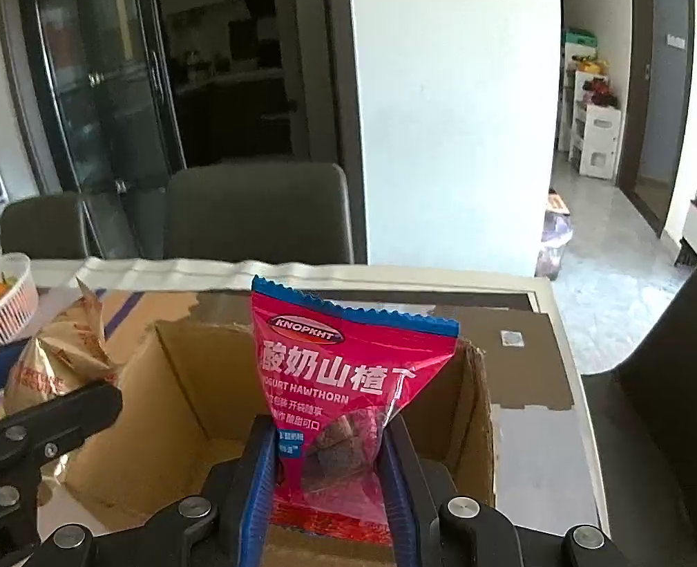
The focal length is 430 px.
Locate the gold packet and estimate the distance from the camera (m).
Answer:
(59, 362), 0.135 m

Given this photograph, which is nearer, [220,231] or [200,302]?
[200,302]

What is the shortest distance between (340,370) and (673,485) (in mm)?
716

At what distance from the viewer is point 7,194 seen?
5.445 ft

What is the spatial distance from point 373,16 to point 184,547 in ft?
4.17

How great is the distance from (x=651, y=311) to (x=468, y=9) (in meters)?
1.51

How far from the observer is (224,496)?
0.08 meters

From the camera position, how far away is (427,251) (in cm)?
144.0

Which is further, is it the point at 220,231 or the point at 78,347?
the point at 220,231

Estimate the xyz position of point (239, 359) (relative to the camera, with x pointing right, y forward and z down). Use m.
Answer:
(-0.078, 0.296, 0.055)

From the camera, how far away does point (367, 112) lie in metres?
1.21

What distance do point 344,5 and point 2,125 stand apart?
66.24 inches

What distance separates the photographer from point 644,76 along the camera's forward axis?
2338 mm

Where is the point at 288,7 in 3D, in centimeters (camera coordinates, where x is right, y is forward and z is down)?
(-19.8, 127.3, -98.0)

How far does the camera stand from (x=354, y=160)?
1306 mm

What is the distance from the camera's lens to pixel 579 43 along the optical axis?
2930 mm

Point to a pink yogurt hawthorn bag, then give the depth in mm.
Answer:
(346, 390), 106 mm

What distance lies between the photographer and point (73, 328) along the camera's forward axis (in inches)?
5.47

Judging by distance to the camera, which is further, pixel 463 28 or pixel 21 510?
pixel 463 28
